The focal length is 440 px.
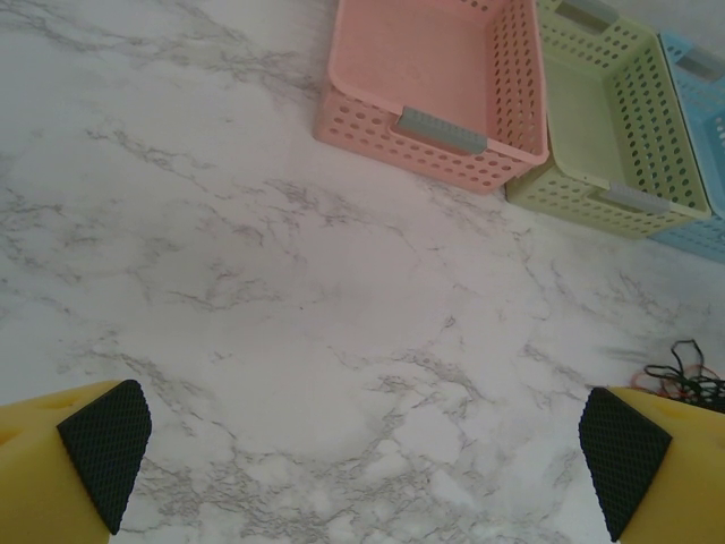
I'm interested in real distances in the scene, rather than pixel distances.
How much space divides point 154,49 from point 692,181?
568 millimetres

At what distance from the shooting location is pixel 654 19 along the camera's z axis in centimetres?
60.0

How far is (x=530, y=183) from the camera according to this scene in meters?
0.438

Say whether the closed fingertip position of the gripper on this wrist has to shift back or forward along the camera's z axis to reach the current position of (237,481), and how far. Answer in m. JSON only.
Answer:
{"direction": "forward", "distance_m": 0.196}

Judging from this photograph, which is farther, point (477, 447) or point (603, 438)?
point (477, 447)

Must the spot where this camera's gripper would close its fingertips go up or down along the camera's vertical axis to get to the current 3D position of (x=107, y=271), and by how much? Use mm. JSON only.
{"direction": "up", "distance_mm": 30}

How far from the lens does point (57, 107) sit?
13.33 inches

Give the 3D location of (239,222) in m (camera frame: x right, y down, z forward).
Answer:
(-0.098, -0.039, 0.358)

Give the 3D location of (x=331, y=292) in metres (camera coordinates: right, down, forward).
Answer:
(-0.024, 0.018, 0.365)

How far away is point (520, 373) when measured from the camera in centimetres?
40.3

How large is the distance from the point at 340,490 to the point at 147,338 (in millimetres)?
172

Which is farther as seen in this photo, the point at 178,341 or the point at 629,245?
the point at 629,245

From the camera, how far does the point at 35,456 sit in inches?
2.58

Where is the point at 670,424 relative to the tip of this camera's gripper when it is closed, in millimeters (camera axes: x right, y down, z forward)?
(51, -4, -21)

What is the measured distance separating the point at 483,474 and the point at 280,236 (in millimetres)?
254

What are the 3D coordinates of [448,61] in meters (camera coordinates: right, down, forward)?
(0.103, -0.247, 0.519)

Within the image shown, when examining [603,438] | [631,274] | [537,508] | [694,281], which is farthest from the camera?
[694,281]

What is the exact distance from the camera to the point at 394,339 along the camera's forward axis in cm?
37.0

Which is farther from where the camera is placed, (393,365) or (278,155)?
(278,155)

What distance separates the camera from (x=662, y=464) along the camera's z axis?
0.234 feet

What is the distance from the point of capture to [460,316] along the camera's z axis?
1.317ft

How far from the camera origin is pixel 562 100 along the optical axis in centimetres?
57.9

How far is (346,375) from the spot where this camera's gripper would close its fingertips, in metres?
0.254

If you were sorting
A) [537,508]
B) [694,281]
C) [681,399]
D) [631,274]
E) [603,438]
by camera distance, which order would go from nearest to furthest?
[603,438], [537,508], [681,399], [631,274], [694,281]

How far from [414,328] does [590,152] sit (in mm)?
365

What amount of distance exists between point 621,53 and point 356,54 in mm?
388

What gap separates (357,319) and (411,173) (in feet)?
0.546
